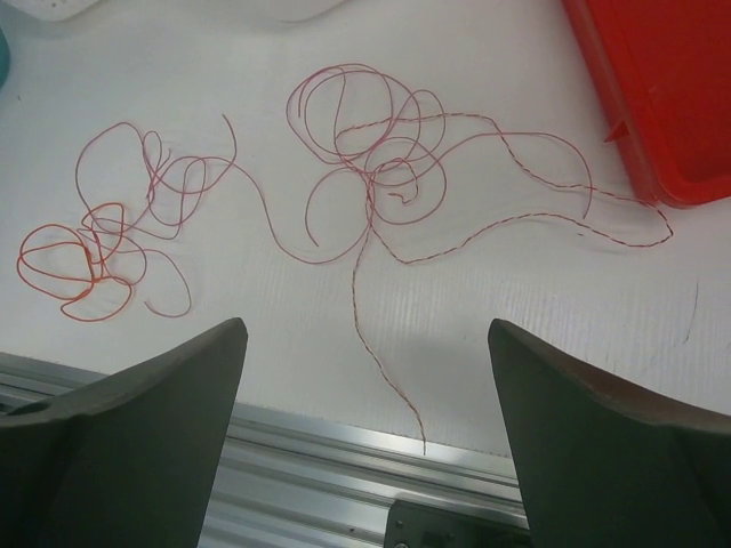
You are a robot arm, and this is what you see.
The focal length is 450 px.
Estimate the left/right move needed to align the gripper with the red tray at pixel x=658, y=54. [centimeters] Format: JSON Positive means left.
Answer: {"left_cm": -23.0}
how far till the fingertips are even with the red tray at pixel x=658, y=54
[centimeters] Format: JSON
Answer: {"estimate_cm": 27.6}
